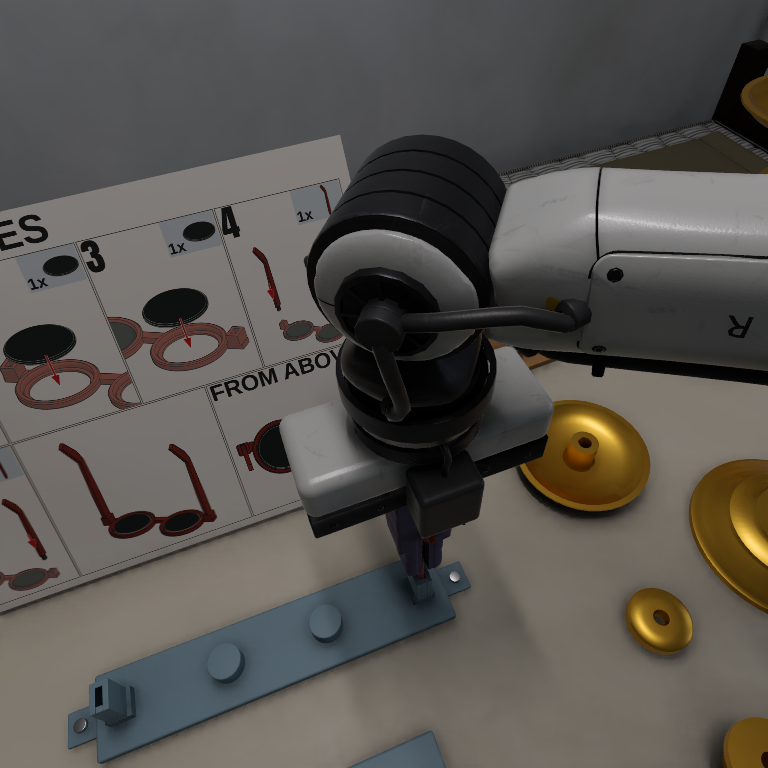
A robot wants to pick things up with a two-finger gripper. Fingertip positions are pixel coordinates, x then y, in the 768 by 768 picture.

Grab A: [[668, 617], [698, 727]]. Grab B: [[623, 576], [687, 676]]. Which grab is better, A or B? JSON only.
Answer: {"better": "B", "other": "finger_hits_object"}

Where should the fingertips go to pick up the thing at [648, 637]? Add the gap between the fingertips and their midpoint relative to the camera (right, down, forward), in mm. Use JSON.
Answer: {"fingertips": [[620, 586], [694, 661]], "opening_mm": 70, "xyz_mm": [214, 188, 434]}

